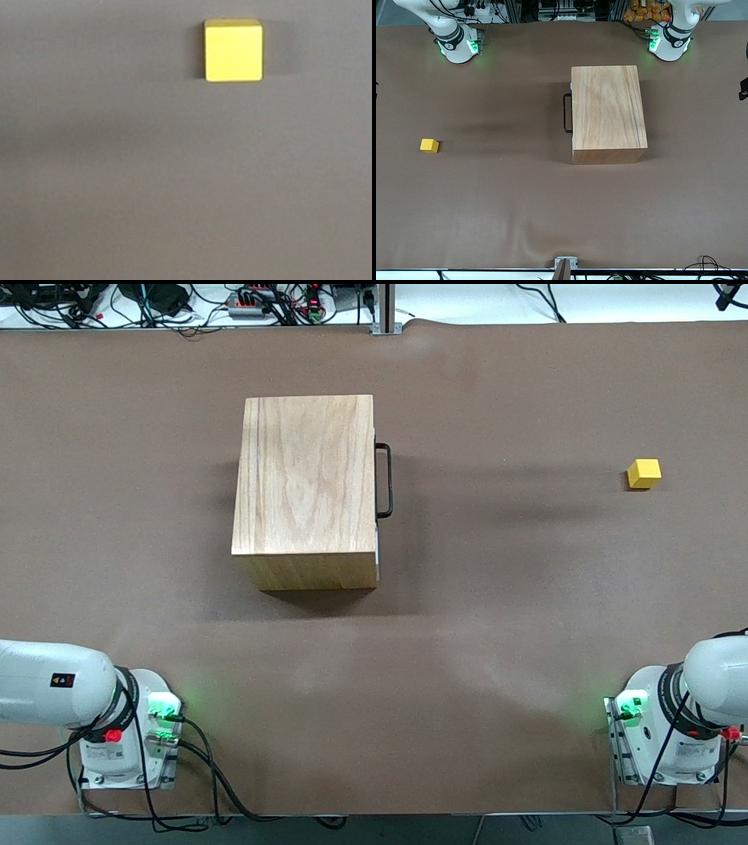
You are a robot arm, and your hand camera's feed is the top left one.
**Question:** Can you estimate how wide the block at (233, 48) actually is in cm? Number only.
**Answer:** 5.3

**Question:** What's the range from the camera to the block at (233, 48) in cm? Number only.
**Answer:** 55.4

